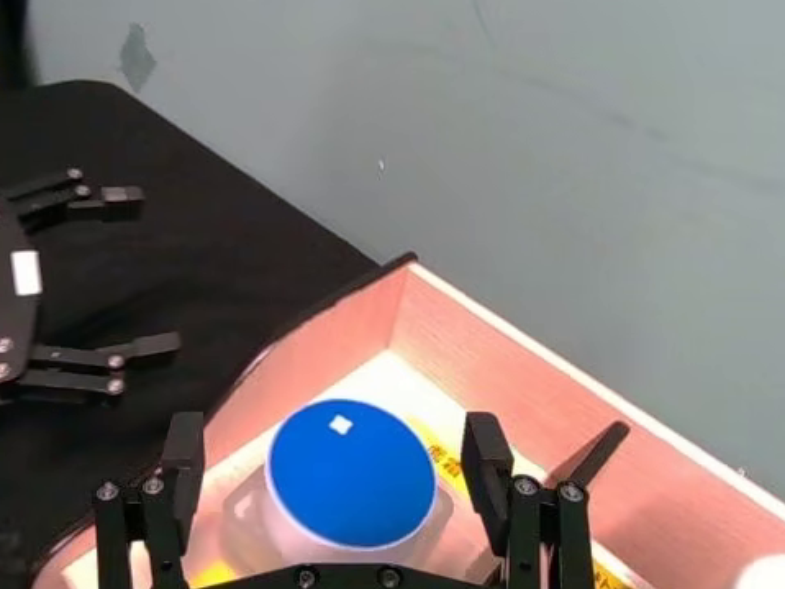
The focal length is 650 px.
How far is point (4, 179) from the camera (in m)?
0.559
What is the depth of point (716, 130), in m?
0.321
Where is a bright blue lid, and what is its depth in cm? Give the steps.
Position in the image: (349, 473)
Edge pixels: (275, 435), (428, 512)
Size in pixels = √((428 − 275)² + (512 − 435)²) = 171 px
Real size ≈ 5.2 cm
Distance = focal length × real size ÷ size in pixels = 650 × 5.2 ÷ 171 = 19.8 cm
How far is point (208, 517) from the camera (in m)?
0.241
